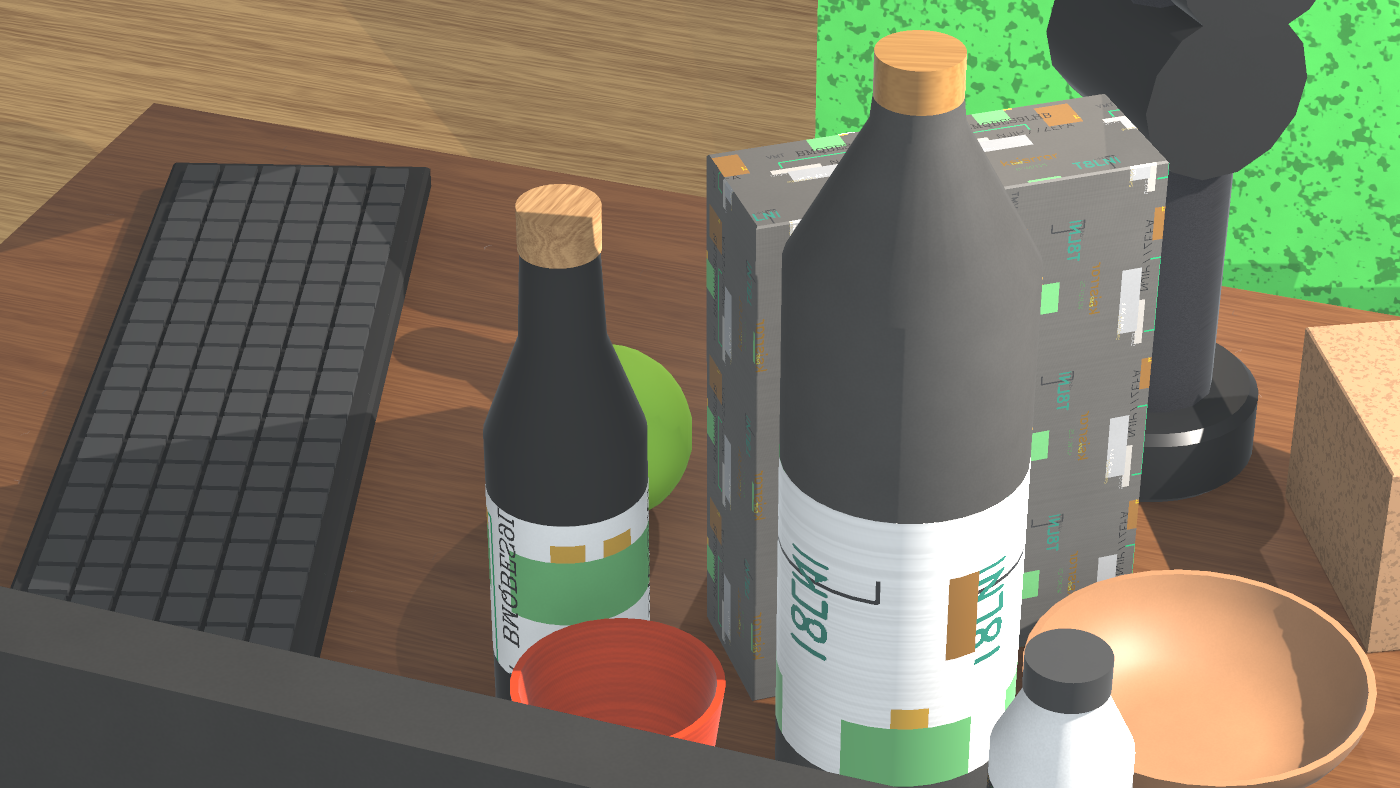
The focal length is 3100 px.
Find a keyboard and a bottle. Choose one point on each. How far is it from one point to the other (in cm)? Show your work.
Keyboard: pixel (235, 403), depth ≈ 136.8 cm
Bottle: pixel (563, 444), depth ≈ 110.3 cm
Gap across the image ≈ 15.7 cm
Depth gap = 136.8 - 110.3 = 26.5 cm
Straight-line distance = √(gap across the image² + depth gap²) = √(15.7² + 26.5²) = 30.8 cm
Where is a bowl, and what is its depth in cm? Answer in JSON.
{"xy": [1224, 678], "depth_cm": 122.0}
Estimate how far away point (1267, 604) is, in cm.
122.1
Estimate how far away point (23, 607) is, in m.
0.656
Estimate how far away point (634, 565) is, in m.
1.143
